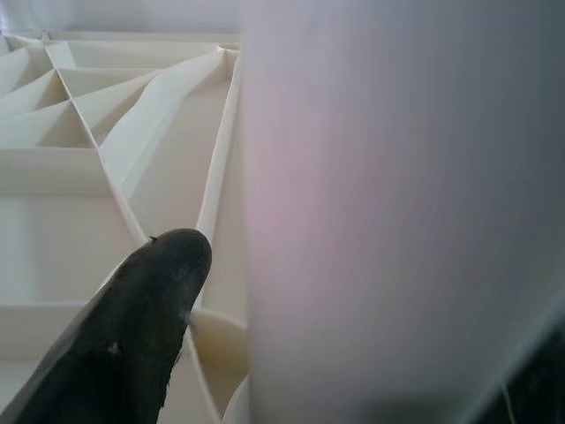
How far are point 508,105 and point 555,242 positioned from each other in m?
0.028

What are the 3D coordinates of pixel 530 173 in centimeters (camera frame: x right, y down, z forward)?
(5.3, -0.7, 7.5)

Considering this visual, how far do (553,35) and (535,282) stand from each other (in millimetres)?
46

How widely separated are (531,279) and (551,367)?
15mm

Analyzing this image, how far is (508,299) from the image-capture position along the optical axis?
66 millimetres

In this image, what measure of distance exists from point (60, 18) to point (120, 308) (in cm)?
49.2

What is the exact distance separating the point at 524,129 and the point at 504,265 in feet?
0.095

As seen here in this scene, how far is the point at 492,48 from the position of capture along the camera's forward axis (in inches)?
2.75

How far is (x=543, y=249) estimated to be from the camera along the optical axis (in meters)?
0.066

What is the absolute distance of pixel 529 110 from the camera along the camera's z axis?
0.072 metres

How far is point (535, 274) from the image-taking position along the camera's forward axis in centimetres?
6.5

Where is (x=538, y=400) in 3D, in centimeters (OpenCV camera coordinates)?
(4.4, 3.3, 6.1)

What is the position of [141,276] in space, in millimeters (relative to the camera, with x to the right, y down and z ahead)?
(-27, 13, 69)

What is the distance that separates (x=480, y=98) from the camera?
73mm

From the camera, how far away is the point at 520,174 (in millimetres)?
76

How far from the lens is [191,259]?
0.267ft

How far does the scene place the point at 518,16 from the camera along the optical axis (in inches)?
2.69
